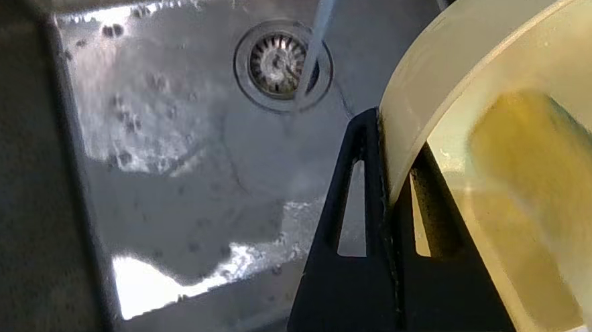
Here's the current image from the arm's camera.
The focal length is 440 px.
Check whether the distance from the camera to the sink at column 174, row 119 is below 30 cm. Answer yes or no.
no
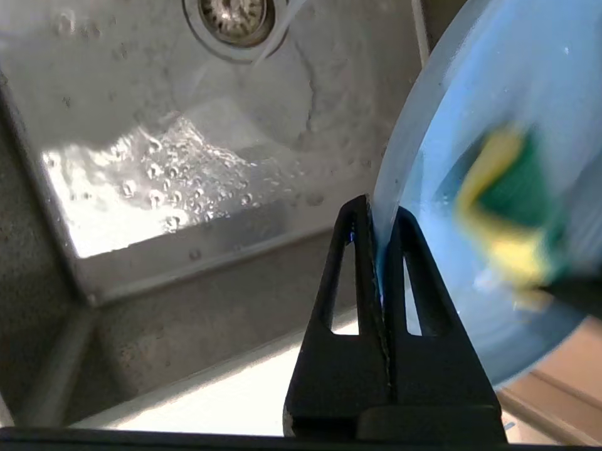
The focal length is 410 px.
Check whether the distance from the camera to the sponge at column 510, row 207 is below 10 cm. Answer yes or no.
no
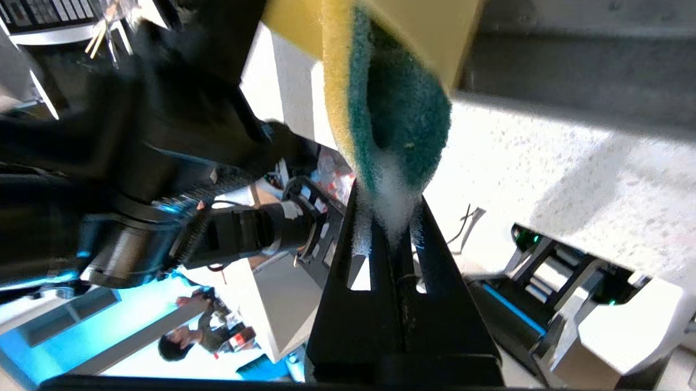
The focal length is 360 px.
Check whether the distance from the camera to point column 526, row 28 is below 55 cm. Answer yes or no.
yes
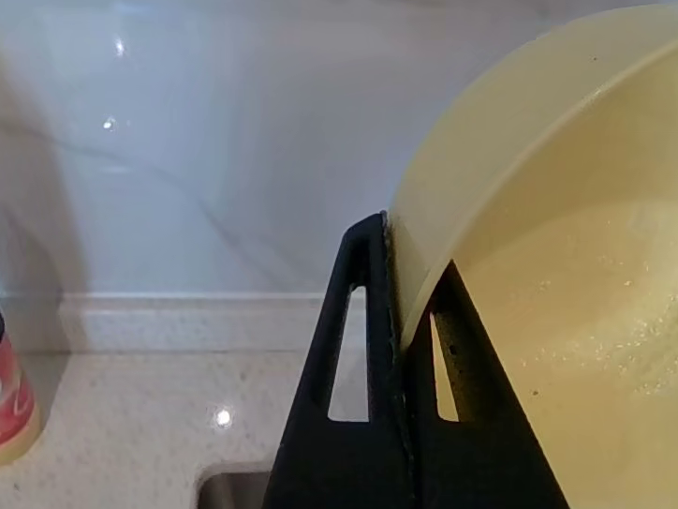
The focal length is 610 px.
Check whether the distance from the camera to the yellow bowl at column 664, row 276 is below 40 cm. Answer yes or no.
yes
